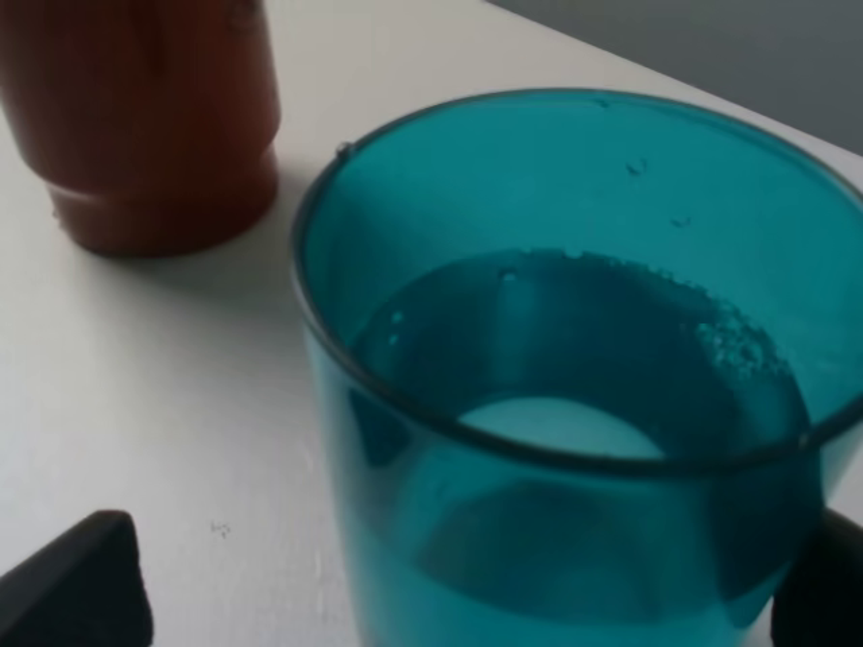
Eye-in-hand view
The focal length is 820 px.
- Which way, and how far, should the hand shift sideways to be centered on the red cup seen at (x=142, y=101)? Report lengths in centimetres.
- Left 7.5 centimetres
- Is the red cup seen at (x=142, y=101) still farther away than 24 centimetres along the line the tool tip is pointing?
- Nope
